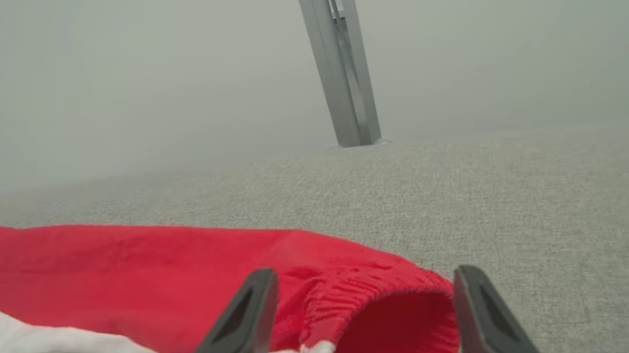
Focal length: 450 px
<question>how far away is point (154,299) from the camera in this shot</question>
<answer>19.4 cm</answer>
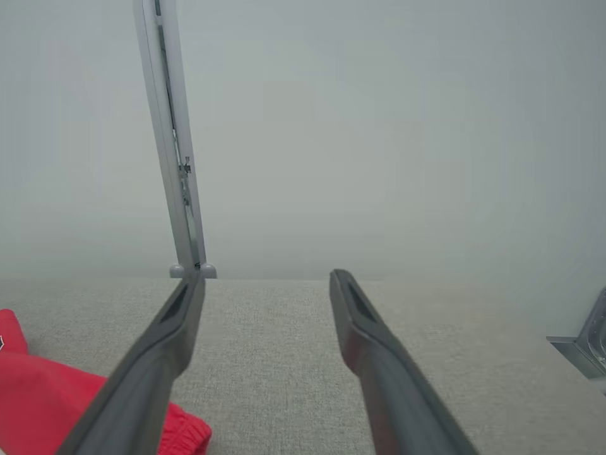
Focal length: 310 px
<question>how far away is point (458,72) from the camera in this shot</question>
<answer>60.7 cm</answer>
